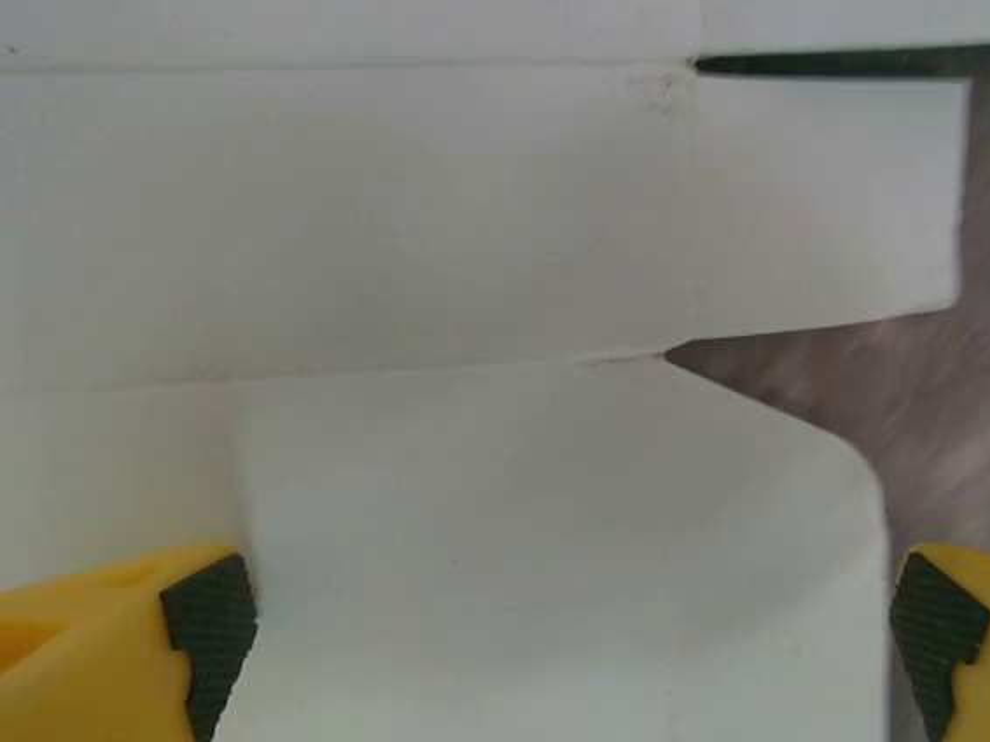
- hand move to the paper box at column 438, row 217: Left by 1.9 centimetres / up by 4.2 centimetres / forward by 2.6 centimetres
